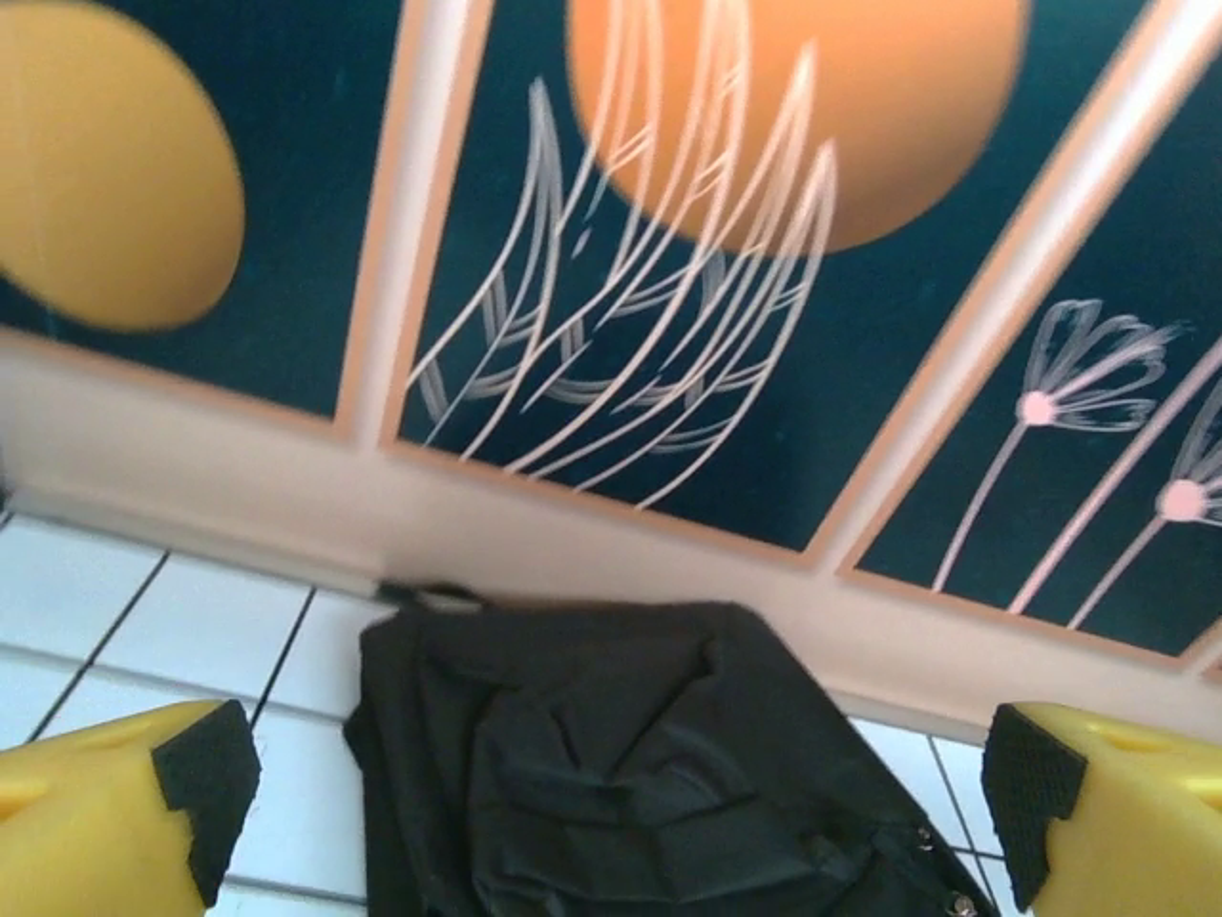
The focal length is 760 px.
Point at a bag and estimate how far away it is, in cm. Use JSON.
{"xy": [592, 759], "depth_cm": 42.8}
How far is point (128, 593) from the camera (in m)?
0.48
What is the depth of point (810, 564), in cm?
57.1
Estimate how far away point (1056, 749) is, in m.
0.08
